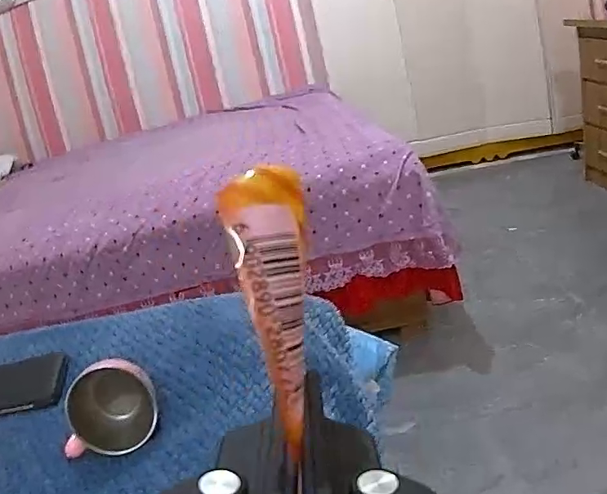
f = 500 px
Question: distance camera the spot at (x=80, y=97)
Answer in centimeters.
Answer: 279.6

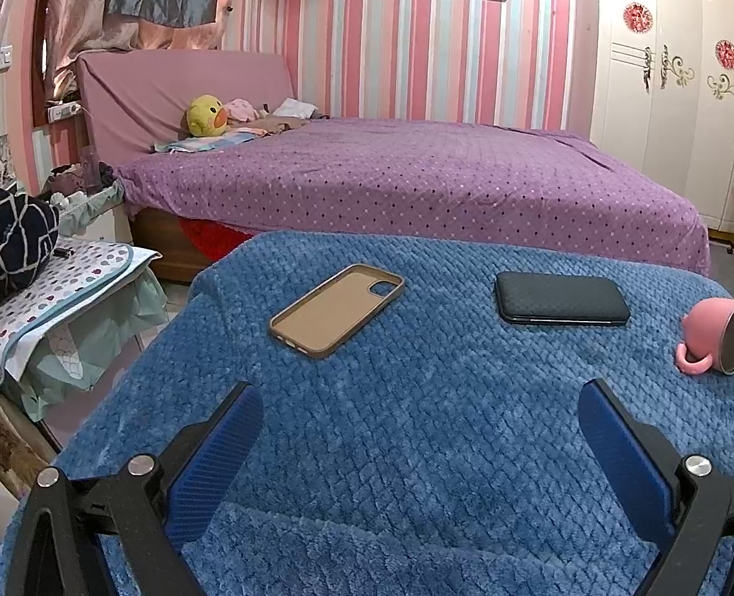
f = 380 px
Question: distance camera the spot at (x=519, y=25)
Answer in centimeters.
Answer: 211.9

